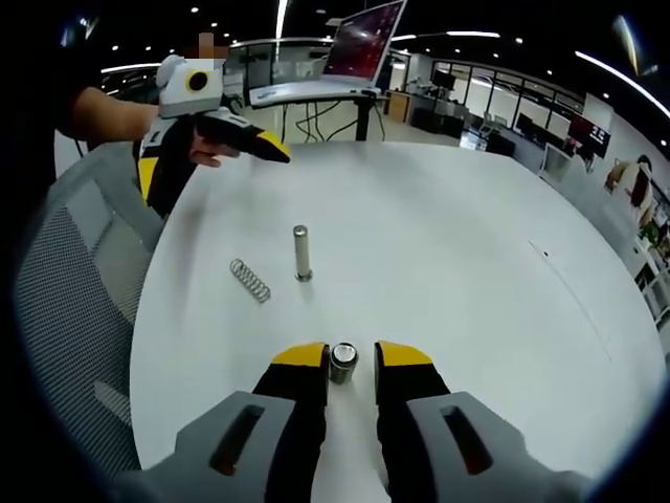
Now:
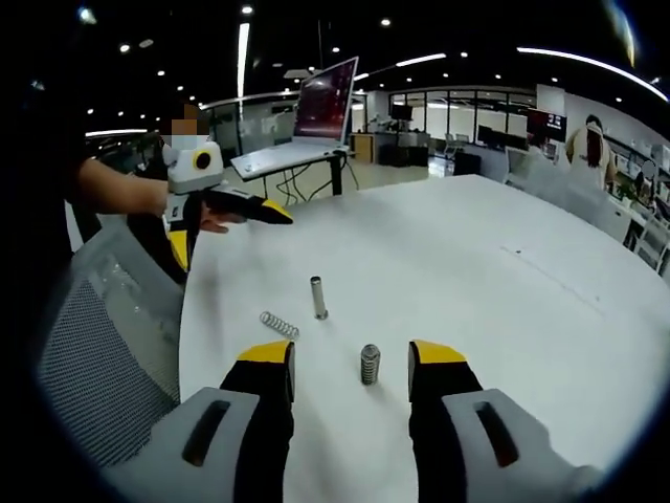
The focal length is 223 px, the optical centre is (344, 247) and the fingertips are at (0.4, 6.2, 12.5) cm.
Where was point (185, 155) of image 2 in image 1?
[178, 74]
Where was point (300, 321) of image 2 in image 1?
[275, 279]
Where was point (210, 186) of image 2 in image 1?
[204, 110]
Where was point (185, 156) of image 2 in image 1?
[178, 75]
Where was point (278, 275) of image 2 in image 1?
[269, 217]
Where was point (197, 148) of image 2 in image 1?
[193, 66]
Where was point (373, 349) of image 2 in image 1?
[348, 351]
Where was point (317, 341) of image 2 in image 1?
[290, 308]
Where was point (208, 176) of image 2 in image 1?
[203, 99]
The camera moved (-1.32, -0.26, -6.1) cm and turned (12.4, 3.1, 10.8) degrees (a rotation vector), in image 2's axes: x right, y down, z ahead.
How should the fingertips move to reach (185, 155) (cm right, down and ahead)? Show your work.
In image 1: (178, 74)
Lens distortion: too large to triangulate
Depth ≈ 19.6 cm
Right of the camera ≈ -18.7 cm
Down from the camera ≈ -10.8 cm
Offset = (right, down, depth) − fingertips = (-18.7, -10.8, 19.6) − (0.4, 6.2, 12.5) = (-19.1, -17.0, 7.1) cm
Between the fingers? no
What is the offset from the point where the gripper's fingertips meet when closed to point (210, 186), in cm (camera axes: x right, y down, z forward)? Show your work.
In image 1: (204, 110)
Lens distortion: too large to triangulate
Depth ≈ 24.0 cm
Right of the camera ≈ -17.1 cm
Down from the camera ≈ -7.9 cm
Offset = (right, down, depth) − fingertips = (-17.1, -7.9, 24.0) − (0.4, 6.2, 12.5) = (-17.5, -14.1, 11.5) cm
Between the fingers? no
